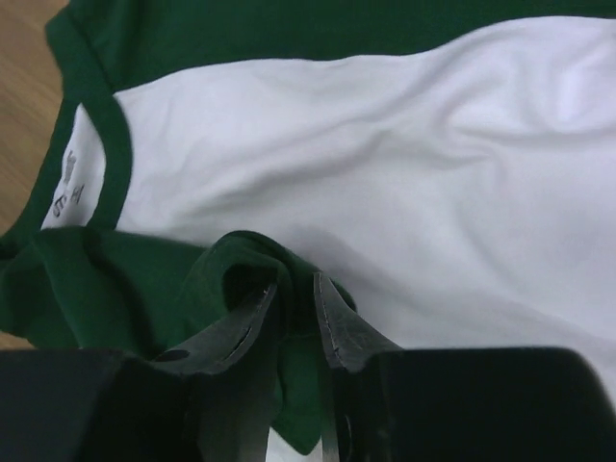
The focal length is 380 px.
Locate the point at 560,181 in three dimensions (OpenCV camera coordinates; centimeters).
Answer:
(10.1, -2.1, 15.2)

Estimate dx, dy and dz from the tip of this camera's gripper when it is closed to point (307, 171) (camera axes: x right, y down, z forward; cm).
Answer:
(0.4, -5.1, 4.4)

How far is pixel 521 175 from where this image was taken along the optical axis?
15.7 centimetres

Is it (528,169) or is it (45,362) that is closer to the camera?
(45,362)

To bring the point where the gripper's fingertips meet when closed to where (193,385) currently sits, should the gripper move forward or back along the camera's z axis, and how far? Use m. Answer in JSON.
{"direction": "back", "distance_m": 0.093}

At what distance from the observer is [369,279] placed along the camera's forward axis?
0.19 m

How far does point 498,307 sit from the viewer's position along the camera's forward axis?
0.17 m

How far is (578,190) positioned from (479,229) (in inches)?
1.58

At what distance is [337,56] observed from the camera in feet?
0.59

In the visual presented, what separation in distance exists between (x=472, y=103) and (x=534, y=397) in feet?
0.47

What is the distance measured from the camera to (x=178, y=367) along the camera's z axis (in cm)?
6.3

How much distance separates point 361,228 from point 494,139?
0.230ft

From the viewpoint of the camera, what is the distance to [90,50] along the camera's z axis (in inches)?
8.80

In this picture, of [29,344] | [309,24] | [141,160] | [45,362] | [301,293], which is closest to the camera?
[45,362]

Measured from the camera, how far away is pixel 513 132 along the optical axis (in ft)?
0.48

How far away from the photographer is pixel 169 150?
22.7cm

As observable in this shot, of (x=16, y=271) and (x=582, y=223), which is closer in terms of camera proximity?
(x=582, y=223)

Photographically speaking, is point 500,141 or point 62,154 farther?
point 62,154

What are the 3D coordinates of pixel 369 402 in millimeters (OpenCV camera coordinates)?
(7, 21, 48)

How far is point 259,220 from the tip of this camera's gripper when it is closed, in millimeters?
67

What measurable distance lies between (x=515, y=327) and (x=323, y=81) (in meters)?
0.14

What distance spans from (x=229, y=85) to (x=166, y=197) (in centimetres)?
7.8

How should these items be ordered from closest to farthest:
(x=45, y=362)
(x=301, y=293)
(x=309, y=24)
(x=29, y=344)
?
(x=45, y=362) → (x=301, y=293) → (x=309, y=24) → (x=29, y=344)

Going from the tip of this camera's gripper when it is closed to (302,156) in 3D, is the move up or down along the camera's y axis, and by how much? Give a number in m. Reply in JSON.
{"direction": "up", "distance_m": 0.059}

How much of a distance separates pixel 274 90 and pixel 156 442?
17.7cm

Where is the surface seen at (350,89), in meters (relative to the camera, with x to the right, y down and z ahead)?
(0.019, -0.068, 0.178)

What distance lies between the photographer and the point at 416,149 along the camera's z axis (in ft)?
0.55
